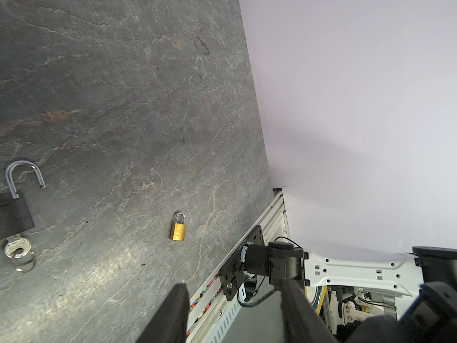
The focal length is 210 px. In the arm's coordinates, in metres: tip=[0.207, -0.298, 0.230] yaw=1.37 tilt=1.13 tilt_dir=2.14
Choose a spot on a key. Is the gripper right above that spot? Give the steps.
Key: at (18, 244)
Spot straight below the gripper: (43, 258)
Gap right in the picture: about -0.021 m
Gap up in the picture: about 0.014 m
Picture right, in the arm's axes = (cos(yaw), sin(yaw)) = (cos(1.37), sin(1.37)) = (0.199, 0.980)
Picture up, in the arm's axes = (-sin(yaw), cos(yaw)) = (-0.980, 0.199)
Move = gap right * picture right + gap up * picture up = -0.021 * (0.199, 0.980) + 0.014 * (-0.980, 0.199) = (-0.018, -0.018) m
Goal = tip + move = (0.207, -0.298) + (-0.018, -0.018) = (0.189, -0.316) m
Distance to move = sqrt((-0.018)^2 + (-0.018)^2) = 0.025 m
Lined up (within 0.02 m)? 0.025 >= 0.02, so no
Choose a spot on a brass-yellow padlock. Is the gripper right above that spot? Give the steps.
Brass-yellow padlock: at (178, 236)
Spot straight below the gripper: (43, 258)
Gap right in the picture: about 0.164 m
Gap up in the picture: about 0.012 m
Picture right, in the arm's axes = (cos(yaw), sin(yaw)) = (cos(1.37), sin(1.37)) = (0.199, 0.980)
Picture up, in the arm's axes = (-sin(yaw), cos(yaw)) = (-0.980, 0.199)
Move = gap right * picture right + gap up * picture up = 0.164 * (0.199, 0.980) + 0.012 * (-0.980, 0.199) = (0.021, 0.163) m
Goal = tip + move = (0.207, -0.298) + (0.021, 0.163) = (0.228, -0.135) m
Distance to move = sqrt(0.021^2 + 0.163^2) = 0.164 m
Lined up (within 0.02 m)? 0.164 >= 0.02, so no
